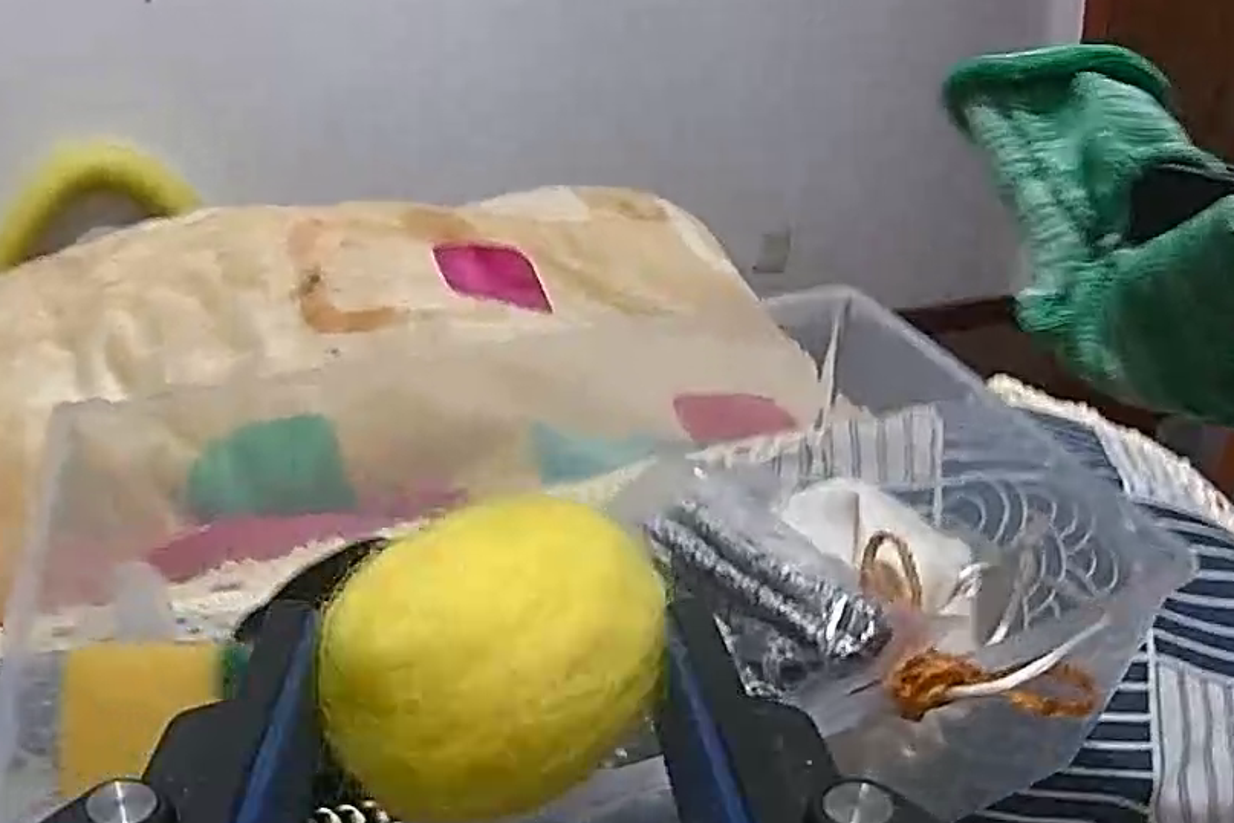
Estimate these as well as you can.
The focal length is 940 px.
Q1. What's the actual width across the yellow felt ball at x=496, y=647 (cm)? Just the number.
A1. 4.5

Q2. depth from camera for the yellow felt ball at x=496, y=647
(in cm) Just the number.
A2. 10.2

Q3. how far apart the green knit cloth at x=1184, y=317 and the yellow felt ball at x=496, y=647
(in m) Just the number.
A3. 0.116

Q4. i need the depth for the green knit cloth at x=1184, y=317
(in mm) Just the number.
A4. 117

